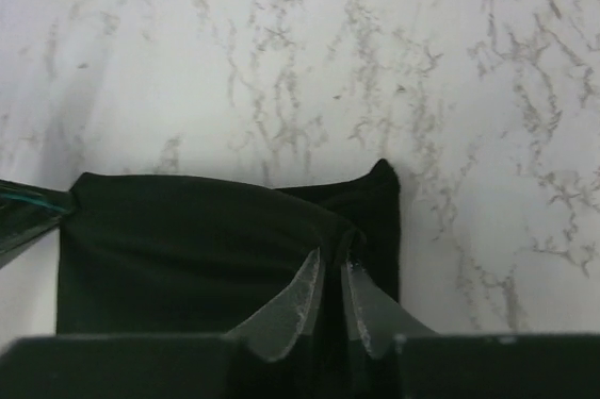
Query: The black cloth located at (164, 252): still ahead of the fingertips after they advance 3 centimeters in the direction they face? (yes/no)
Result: Yes.
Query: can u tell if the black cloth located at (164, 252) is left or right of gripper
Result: Left for the black cloth located at (164, 252).
